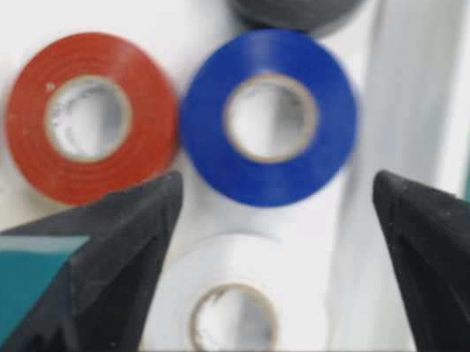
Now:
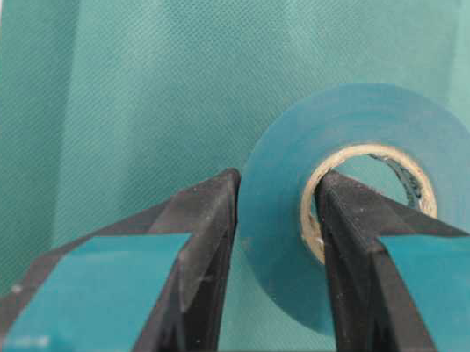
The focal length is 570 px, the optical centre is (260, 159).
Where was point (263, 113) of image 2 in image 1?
out of view
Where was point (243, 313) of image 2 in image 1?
out of view
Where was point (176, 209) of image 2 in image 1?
on the gripper
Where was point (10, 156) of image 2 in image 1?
hidden
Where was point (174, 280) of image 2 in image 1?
on the gripper
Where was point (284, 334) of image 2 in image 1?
out of view
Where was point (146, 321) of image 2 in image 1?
on the gripper
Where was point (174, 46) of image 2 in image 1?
out of view
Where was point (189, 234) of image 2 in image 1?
on the gripper
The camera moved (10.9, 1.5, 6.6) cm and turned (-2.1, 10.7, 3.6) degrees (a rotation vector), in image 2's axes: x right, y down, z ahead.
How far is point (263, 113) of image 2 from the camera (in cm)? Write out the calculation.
Match in image 1: out of view, so can't triangulate
Estimated depth: about 20.4 cm
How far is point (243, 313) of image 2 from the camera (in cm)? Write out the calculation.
Match in image 1: out of view, so can't triangulate
Estimated depth: about 20.3 cm
